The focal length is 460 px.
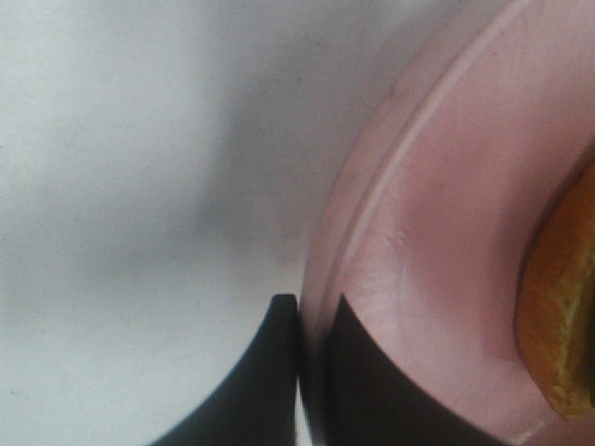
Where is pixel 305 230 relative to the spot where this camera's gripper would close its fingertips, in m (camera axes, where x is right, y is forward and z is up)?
(0.002, 0.028, 0.023)

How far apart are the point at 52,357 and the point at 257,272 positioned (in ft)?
0.205

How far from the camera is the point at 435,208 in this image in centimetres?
13.1

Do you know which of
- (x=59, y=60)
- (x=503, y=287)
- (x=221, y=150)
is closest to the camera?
(x=59, y=60)

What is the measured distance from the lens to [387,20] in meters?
0.133

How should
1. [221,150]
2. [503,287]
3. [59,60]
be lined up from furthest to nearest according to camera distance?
1. [503,287]
2. [221,150]
3. [59,60]

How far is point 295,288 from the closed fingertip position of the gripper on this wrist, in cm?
3.5

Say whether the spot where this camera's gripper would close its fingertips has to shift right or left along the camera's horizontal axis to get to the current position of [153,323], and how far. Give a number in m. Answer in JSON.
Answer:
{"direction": "left", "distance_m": 0.044}

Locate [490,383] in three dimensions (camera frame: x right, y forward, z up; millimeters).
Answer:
(64, 156, -59)

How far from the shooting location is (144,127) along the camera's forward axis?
121 millimetres

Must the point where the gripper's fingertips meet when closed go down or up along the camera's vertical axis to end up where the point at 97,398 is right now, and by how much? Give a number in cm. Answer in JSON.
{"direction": "down", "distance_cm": 2.7}

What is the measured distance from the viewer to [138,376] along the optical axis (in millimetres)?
146

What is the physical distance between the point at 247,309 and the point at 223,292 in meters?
0.011

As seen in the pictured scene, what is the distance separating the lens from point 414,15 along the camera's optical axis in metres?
0.135

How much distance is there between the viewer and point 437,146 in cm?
12.3

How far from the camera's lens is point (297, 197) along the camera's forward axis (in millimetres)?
144

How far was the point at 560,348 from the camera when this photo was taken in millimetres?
143

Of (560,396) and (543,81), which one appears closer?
(543,81)

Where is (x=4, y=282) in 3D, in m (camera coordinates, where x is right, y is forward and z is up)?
(-0.076, 0.122, -0.020)

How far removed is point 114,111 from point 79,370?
0.077 metres

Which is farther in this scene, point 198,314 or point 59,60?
point 198,314

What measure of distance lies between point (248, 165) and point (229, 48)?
3.2 centimetres

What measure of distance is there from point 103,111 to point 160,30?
2.5 centimetres

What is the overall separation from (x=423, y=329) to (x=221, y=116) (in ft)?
0.285

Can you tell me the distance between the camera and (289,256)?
5.90 inches

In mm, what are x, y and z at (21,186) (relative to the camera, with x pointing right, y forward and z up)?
(-68, 116, 5)

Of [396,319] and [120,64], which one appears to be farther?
[396,319]
